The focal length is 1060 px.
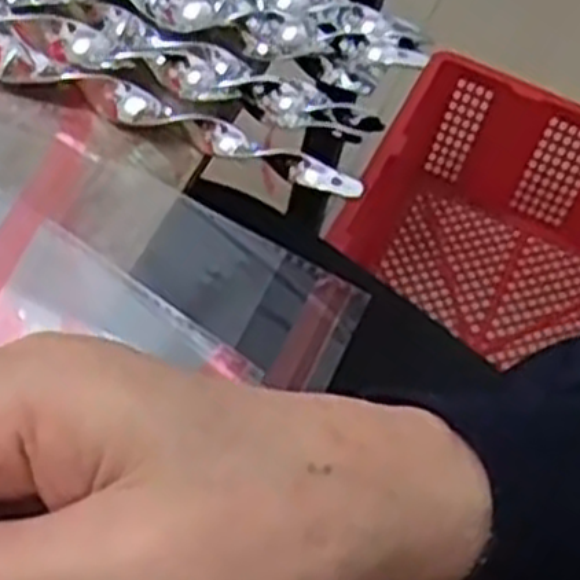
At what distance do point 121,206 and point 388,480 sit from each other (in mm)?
182

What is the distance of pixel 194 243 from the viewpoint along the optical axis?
1.161 feet

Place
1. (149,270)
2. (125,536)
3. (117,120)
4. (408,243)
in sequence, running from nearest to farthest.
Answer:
1. (125,536)
2. (149,270)
3. (117,120)
4. (408,243)

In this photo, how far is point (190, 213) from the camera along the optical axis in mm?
354

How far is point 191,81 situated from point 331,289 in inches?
3.82

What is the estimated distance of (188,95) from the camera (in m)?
0.390

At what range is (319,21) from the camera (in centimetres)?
40.5

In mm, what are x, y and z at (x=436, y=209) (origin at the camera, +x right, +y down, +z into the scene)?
(185, -103, 1365)

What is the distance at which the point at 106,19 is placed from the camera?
0.410 meters

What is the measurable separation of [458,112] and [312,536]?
114.7 centimetres

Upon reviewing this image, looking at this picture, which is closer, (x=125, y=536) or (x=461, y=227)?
(x=125, y=536)

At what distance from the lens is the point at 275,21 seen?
1.311 ft

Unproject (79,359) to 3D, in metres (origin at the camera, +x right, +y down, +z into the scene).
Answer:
(-0.041, 0.013, 0.203)

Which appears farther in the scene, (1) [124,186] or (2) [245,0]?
(2) [245,0]

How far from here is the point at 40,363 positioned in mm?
201

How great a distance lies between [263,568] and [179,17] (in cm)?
26.4

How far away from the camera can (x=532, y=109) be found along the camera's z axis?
4.149ft

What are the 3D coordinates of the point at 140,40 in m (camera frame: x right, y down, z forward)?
(-0.059, -0.099, 0.412)

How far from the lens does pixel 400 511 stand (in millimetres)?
212

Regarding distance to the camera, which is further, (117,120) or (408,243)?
(408,243)

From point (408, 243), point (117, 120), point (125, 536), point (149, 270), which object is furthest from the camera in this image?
point (408, 243)

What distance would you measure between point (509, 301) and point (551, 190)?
14.8 cm

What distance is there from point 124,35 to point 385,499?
260 mm
